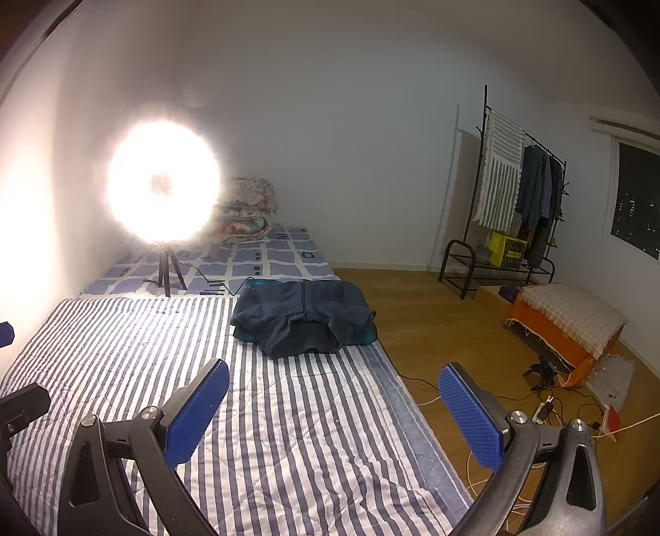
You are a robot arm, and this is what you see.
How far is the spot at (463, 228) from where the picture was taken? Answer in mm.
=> 2127 mm.
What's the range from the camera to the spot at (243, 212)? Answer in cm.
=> 117 cm.
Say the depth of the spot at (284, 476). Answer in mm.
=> 272 mm.
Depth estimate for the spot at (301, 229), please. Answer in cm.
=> 163 cm.
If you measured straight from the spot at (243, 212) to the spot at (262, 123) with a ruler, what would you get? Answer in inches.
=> 30 in.
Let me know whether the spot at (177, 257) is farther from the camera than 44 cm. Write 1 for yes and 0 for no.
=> 1
